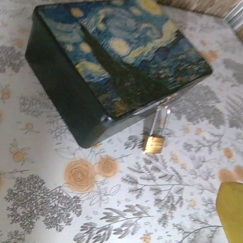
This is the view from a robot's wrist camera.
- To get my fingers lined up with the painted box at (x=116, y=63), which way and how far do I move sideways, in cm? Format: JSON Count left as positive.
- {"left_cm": -2.5}
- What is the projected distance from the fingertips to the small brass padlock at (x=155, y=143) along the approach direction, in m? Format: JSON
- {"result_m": 0.219}
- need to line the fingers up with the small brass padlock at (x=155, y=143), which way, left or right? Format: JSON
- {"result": "right"}
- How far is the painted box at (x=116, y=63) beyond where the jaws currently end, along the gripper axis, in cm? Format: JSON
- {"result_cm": 22.2}
